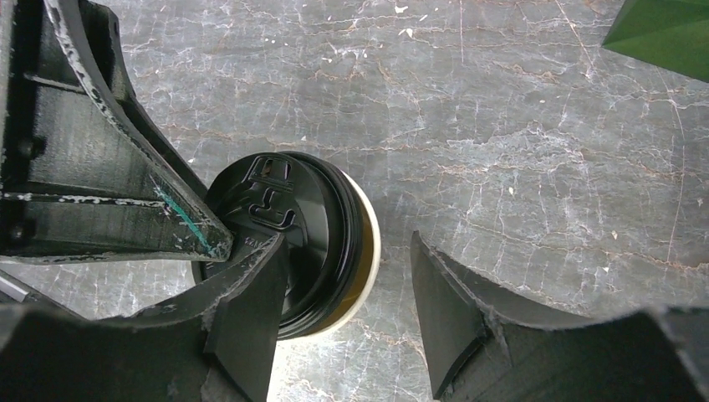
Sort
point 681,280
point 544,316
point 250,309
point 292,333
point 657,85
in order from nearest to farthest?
1. point 544,316
2. point 250,309
3. point 292,333
4. point 681,280
5. point 657,85

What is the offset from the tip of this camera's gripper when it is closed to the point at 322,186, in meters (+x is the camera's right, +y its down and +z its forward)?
(-0.012, -0.024, 0.013)

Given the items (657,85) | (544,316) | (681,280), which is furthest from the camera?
(657,85)

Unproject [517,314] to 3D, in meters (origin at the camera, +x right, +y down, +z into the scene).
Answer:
(0.032, 0.022, 0.070)

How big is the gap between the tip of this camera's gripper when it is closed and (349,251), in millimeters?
8

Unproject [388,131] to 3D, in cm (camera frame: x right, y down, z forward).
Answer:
(2.9, -5.7, 29.3)

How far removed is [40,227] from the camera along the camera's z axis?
129 millimetres

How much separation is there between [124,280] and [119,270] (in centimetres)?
1.1

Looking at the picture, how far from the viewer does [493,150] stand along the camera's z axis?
0.27m

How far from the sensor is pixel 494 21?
0.30 meters

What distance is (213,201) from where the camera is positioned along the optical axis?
0.591 ft

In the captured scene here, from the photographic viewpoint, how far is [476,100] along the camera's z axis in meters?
0.28

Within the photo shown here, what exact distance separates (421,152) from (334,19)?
15.1cm

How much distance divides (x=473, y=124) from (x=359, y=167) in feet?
0.31

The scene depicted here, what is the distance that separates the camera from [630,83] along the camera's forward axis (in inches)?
10.44

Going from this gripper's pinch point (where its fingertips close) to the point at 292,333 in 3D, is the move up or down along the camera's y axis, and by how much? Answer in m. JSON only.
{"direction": "down", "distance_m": 0.040}

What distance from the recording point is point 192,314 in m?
0.07

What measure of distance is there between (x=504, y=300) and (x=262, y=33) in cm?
33.6

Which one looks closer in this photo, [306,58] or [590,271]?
[590,271]

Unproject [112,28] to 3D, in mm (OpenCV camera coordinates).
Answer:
(-114, -82, 170)

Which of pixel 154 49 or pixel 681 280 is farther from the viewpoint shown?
pixel 154 49

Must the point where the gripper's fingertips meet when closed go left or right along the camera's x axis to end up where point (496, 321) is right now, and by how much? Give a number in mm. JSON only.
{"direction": "right", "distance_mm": 27}

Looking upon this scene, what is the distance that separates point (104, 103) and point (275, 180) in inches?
2.80

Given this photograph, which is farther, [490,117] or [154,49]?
[154,49]

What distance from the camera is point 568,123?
0.27 m

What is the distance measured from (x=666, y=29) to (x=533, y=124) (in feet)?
0.32

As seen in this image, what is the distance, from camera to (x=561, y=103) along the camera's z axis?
0.27 meters
